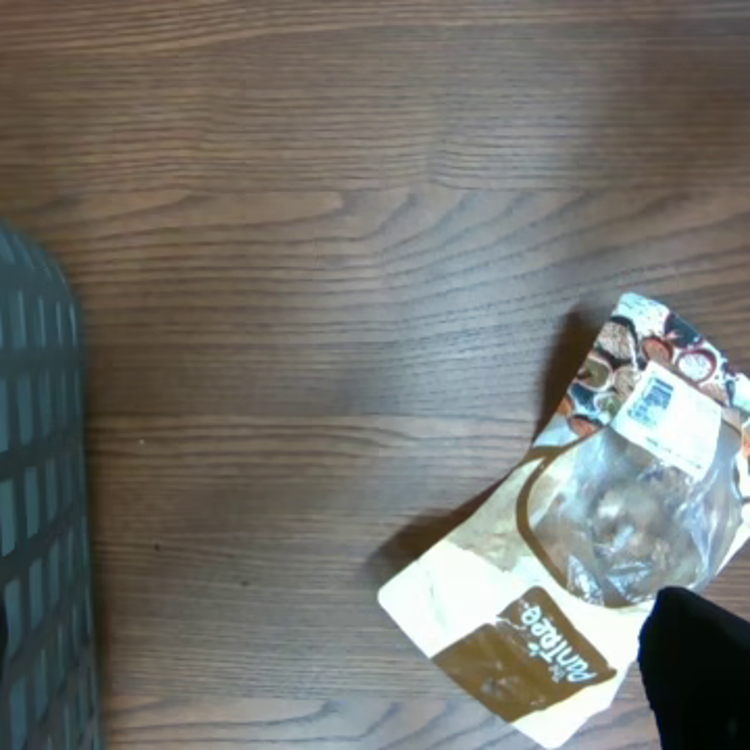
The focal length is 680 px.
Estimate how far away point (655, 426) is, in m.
0.322
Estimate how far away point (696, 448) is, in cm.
32.3
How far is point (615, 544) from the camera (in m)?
0.338
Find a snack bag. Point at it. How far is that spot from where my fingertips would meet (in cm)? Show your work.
Where the fingertips would meet: pixel (307, 616), depth ~ 9.5 cm
Snack bag: pixel (630, 507), depth ~ 34.2 cm
Forward = object depth - fingertip depth = 34.2 - 9.5 = 24.7 cm
Right of the fingertips ~ 16.1 cm
Down from the fingertips ~ 3.2 cm
Distance = sqrt(forward**2 + right**2 + down**2) = sqrt(24.7**2 + 16.1**2 + 3.2**2) = 29.7 cm
